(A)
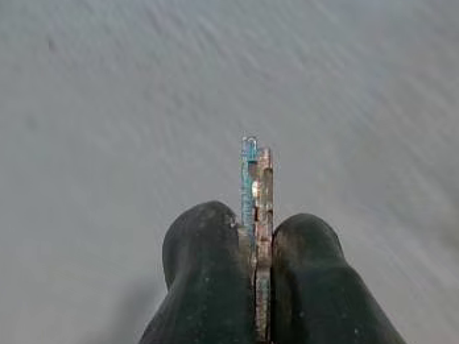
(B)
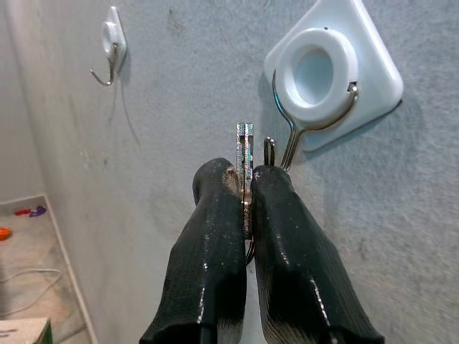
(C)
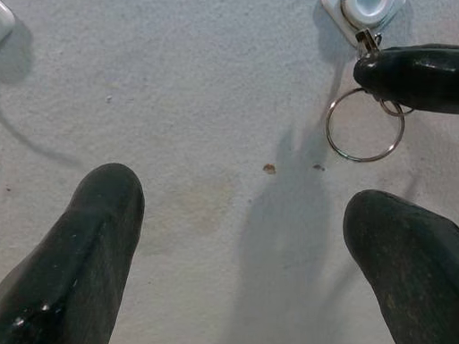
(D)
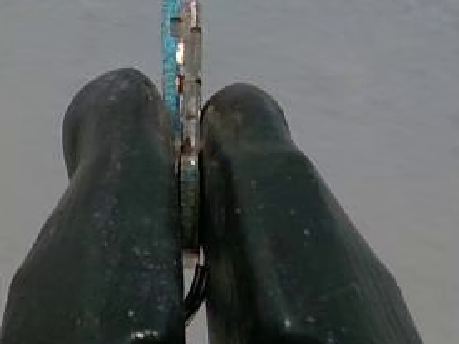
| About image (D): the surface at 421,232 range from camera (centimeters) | 28 |
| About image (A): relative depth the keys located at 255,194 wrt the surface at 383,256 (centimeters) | -3 |
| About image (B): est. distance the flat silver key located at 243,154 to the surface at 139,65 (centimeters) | 16 |
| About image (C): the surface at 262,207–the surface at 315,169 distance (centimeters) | 4 |
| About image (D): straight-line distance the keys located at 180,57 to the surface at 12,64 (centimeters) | 23 |
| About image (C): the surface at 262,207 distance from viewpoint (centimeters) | 25 |
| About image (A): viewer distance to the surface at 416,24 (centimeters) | 12 |
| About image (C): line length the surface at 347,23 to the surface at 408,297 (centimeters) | 18 |
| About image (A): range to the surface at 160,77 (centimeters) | 15 |
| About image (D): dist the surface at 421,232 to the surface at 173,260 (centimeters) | 22 |
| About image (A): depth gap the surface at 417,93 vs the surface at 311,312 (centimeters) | 5 |
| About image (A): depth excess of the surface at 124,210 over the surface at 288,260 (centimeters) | 9 |
